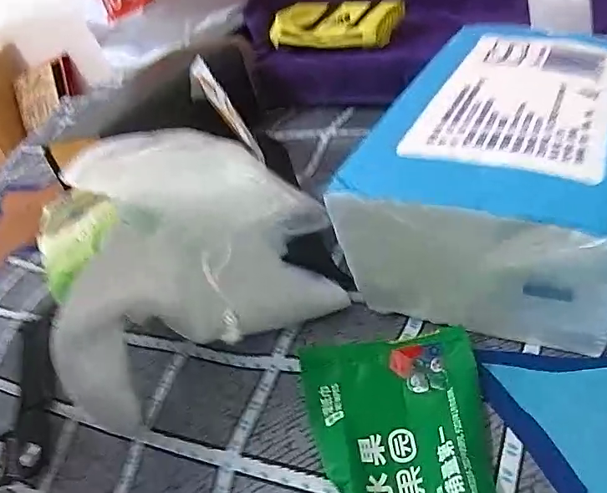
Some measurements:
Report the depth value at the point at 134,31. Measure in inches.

20.8 in

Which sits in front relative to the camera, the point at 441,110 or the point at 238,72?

the point at 441,110

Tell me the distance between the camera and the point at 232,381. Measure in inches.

7.2 in

